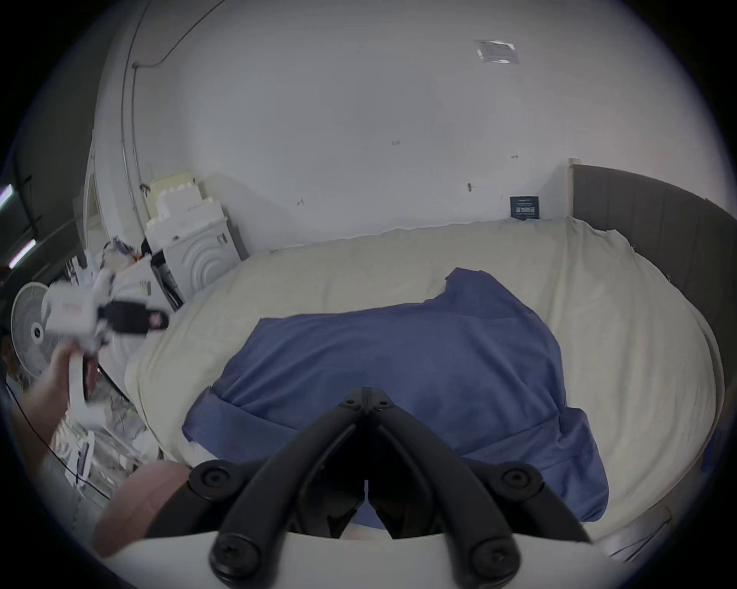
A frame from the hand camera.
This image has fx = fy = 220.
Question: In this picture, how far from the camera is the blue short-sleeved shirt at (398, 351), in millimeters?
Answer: I'd estimate 364 millimeters.

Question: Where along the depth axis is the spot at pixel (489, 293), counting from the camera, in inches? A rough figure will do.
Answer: The spot at pixel (489, 293) sits about 17 inches away.

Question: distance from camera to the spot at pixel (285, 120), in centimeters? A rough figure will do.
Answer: Estimated at 97 centimeters.

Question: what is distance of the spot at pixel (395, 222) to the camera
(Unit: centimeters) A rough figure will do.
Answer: About 117 centimeters from the camera.

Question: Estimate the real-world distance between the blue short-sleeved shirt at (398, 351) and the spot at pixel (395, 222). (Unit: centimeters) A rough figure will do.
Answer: I get 95 centimeters.

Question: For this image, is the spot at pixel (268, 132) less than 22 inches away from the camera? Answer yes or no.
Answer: No.

